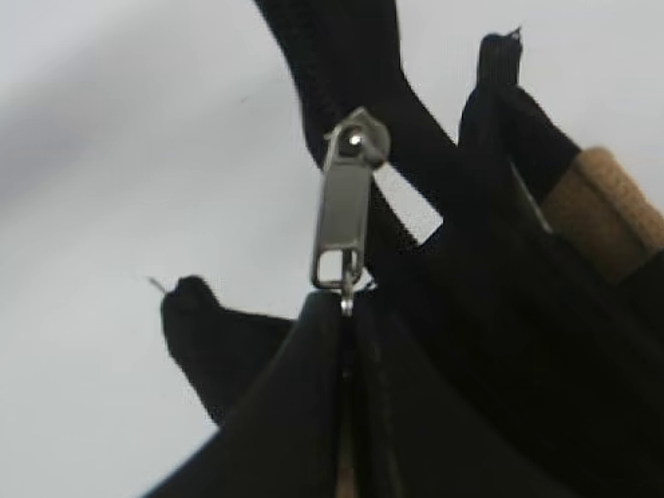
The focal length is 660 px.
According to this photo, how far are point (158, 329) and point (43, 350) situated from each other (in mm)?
58

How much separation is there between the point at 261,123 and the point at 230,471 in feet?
1.013

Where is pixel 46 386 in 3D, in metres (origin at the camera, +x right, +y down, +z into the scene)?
(-0.138, 0.066, 0.330)

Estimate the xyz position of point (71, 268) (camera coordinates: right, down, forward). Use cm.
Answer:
(-13.4, 1.0, 34.8)

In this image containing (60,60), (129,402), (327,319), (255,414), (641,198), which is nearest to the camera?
(255,414)

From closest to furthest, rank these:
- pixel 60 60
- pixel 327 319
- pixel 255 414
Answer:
pixel 255 414 < pixel 327 319 < pixel 60 60

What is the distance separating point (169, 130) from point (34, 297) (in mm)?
112

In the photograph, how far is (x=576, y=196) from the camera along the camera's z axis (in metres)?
0.163

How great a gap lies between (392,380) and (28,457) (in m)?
0.287

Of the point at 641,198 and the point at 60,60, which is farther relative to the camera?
the point at 60,60

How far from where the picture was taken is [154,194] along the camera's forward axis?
0.356 m

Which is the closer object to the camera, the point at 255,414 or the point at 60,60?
the point at 255,414

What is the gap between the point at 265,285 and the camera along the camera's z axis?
1.090 feet

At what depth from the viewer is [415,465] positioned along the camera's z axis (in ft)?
0.230

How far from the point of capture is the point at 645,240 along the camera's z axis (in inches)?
6.06

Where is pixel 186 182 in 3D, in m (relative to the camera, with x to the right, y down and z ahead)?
(-0.078, -0.036, 0.356)

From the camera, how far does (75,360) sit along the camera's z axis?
1.090 feet

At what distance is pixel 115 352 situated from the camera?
1.086 feet

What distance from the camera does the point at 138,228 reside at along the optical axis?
35.1 centimetres

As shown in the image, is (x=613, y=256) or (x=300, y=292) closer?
(x=613, y=256)

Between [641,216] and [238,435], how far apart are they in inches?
4.60

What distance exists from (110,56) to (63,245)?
0.118m

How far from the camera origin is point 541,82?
1.145 ft
